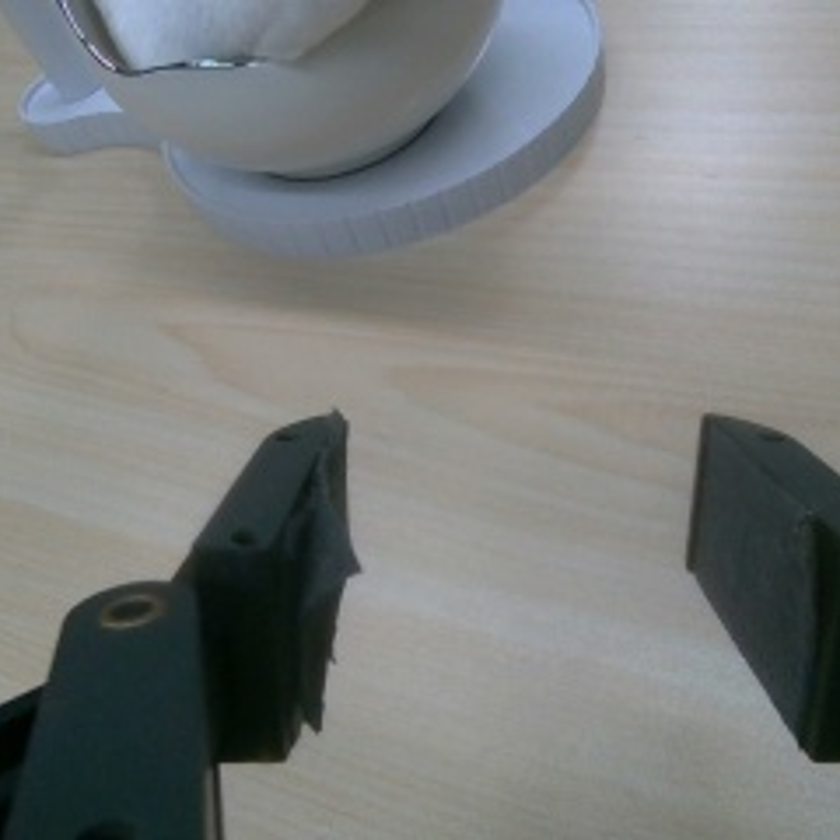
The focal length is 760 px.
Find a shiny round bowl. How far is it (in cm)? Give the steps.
Pixel: (306, 117)
Opposite edges: (106, 89), (456, 89)
Apparent span = 456 - 106 = 350 px
Real span ≈ 10.0 cm
Depth = focal length × real span / apparent span = 760 × 10.0 / 350 = 21.7 cm
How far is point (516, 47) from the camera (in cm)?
26.7
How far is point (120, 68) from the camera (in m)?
0.208
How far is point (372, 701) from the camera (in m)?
0.162
